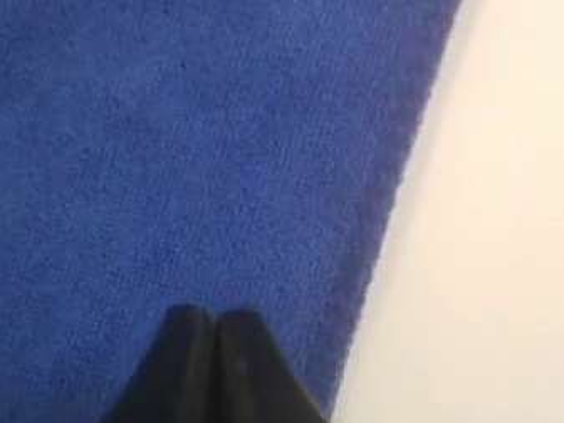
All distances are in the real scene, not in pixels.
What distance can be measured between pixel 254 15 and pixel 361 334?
64 millimetres

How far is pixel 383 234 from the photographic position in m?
0.156

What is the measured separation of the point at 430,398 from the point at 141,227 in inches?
2.44

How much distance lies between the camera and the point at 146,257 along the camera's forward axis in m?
0.151

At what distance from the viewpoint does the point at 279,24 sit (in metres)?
0.152

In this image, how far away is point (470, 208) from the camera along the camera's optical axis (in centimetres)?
15.9

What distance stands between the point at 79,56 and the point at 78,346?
0.055 meters

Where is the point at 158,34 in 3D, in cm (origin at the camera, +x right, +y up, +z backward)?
(-2.3, 3.4, -15.3)

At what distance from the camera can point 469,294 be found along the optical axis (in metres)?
0.159

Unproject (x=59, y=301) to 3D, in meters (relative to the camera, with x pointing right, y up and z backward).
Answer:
(-0.041, -0.017, -0.152)

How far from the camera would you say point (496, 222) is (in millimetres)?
159

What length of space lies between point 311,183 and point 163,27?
41mm

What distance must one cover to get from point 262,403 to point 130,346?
6.5cm

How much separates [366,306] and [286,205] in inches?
1.05

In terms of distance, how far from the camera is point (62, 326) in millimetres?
152

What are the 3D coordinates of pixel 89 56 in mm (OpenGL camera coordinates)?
(-37, 30, -155)

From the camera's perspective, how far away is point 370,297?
16.1 centimetres

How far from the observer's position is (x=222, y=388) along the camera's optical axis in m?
0.095
